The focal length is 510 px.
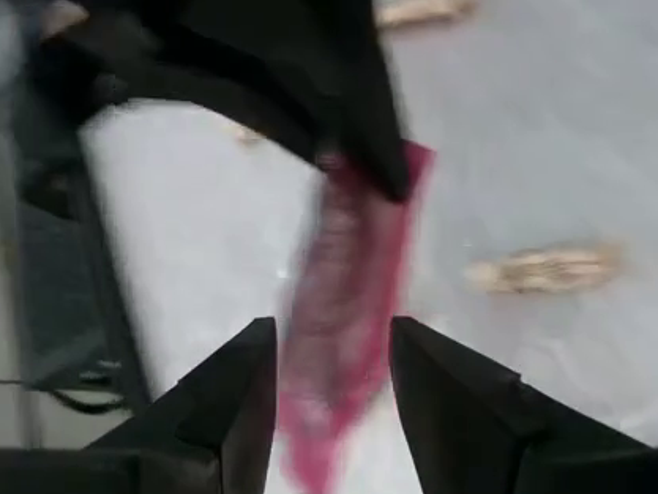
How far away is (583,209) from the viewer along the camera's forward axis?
302 millimetres

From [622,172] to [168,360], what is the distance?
33.3 cm

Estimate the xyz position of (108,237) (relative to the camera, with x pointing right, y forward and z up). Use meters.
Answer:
(-0.203, 0.456, 0.009)

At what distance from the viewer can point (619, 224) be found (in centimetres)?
29.3

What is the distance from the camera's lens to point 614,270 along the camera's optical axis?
0.29 metres

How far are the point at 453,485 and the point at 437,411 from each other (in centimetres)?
1.2

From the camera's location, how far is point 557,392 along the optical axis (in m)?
0.28

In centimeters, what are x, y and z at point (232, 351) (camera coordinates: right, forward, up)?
(-1.6, 8.4, -1.7)

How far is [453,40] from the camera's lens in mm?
367

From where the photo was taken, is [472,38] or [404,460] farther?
[472,38]

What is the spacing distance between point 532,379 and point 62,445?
1.62 metres

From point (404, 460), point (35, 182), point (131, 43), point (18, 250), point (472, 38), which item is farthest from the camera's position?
point (18, 250)

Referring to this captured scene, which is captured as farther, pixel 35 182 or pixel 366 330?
pixel 35 182

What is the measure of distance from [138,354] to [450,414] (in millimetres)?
369

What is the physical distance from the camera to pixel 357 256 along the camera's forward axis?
0.434 ft

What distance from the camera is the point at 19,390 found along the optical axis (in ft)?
5.43

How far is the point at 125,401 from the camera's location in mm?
382

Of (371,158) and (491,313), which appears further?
(491,313)

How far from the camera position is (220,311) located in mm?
385

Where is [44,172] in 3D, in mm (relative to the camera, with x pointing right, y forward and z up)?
(-283, 490, 74)

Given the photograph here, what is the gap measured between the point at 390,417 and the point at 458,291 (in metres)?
0.09

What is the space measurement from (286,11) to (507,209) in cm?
24.2

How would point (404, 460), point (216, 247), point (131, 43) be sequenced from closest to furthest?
1. point (131, 43)
2. point (404, 460)
3. point (216, 247)
